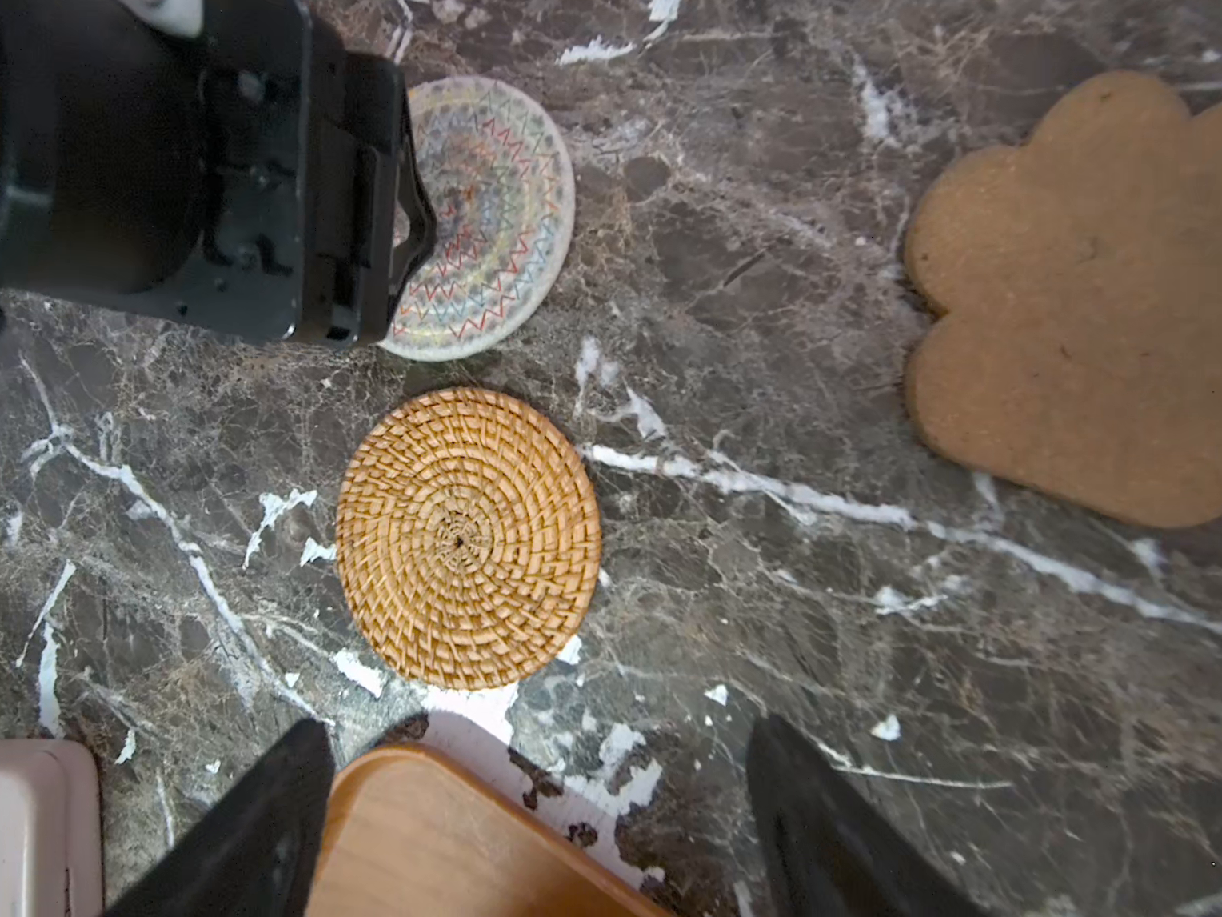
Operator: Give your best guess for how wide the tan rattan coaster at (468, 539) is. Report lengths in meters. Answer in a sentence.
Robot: The span of the tan rattan coaster at (468, 539) from edge to edge is 0.106 meters.
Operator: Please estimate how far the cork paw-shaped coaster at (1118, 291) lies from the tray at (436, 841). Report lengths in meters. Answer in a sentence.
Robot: The tray at (436, 841) lies at a distance from the cork paw-shaped coaster at (1118, 291) of about 0.282 meters.
